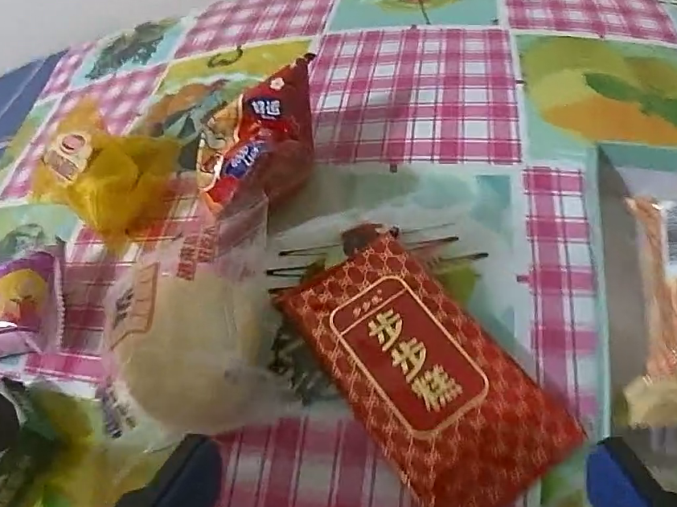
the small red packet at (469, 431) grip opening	5.4cm.
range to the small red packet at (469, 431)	15.9cm.
